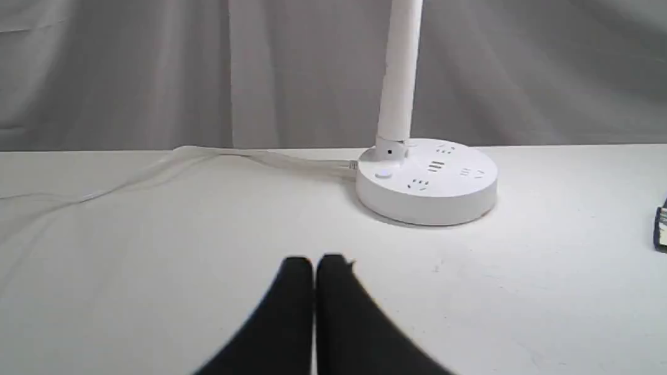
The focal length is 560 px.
Quick one: depth of the spot at 480,237? Roughly is fine. Tell me briefly. -> The spot at 480,237 sits 0.5 m from the camera.
Say the depth of the spot at 84,138. Roughly is fine. Use a full sentence. -> The camera sees the spot at 84,138 at a depth of 1.5 m.
The spot at 469,19 is how far from the camera? Roughly is fine. Use a full sentence. -> The photo places the spot at 469,19 at a depth of 1.4 m.
